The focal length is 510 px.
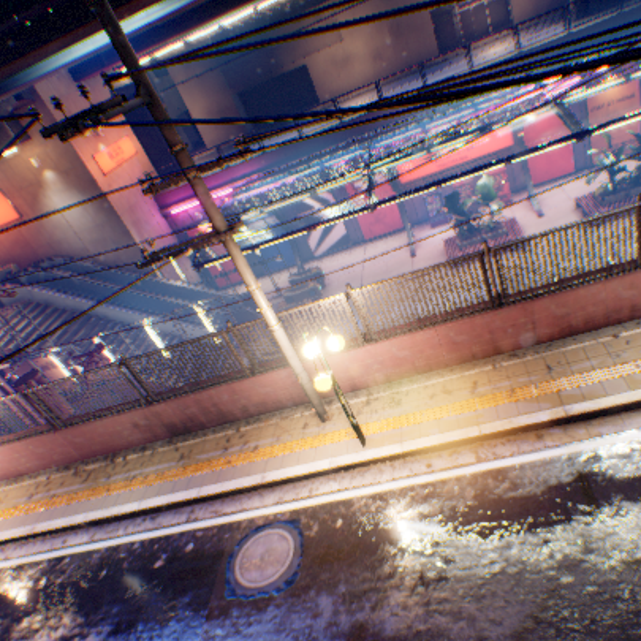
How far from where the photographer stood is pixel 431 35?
45.4 m

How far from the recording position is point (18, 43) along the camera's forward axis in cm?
1349

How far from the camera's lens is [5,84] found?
1946 centimetres

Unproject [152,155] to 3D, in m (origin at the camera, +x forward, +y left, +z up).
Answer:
(41.81, 12.60, 12.27)

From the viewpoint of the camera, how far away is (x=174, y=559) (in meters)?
8.84

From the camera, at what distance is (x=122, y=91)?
3796 cm

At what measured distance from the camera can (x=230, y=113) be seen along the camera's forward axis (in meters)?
50.8

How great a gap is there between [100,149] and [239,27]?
24.5 m

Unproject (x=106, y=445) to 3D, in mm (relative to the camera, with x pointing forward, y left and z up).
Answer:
(12120, 4962, -3011)

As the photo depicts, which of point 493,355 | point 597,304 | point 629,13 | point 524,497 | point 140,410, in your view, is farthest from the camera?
point 629,13

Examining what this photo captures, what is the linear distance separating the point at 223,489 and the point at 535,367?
627 centimetres

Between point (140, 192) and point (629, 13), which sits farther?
point (140, 192)

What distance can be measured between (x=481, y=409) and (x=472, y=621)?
3.64 m

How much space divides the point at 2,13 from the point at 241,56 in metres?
38.5

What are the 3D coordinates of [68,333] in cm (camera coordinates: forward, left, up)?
(2665, 1245, -84)

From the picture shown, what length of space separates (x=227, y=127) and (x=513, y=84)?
52.3 meters

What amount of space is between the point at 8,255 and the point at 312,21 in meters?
31.1

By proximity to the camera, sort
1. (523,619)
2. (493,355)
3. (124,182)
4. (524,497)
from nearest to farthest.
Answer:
(523,619)
(524,497)
(493,355)
(124,182)

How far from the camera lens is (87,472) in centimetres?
1203

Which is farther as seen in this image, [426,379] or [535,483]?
[426,379]

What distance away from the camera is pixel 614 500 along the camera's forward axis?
6390mm

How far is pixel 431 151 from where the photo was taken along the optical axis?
19796 mm

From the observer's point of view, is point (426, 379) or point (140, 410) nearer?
point (426, 379)
